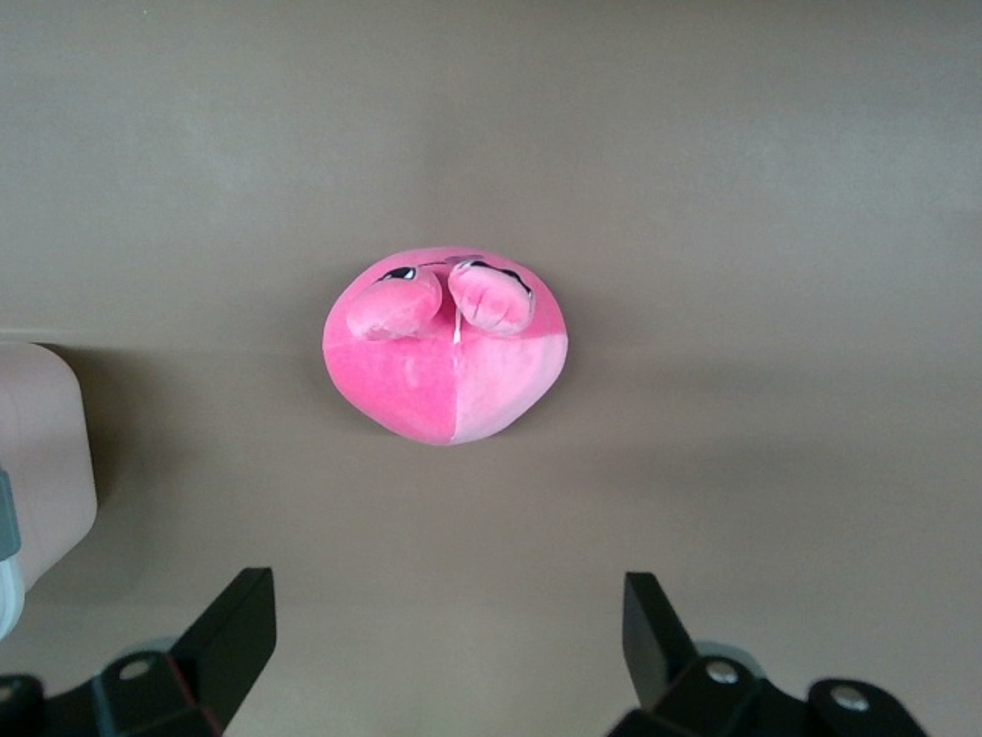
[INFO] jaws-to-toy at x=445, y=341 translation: left by 1.9 cm; up by 5.2 cm; forward by 23.3 cm
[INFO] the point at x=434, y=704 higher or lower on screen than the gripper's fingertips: lower
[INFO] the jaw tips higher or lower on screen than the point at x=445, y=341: lower
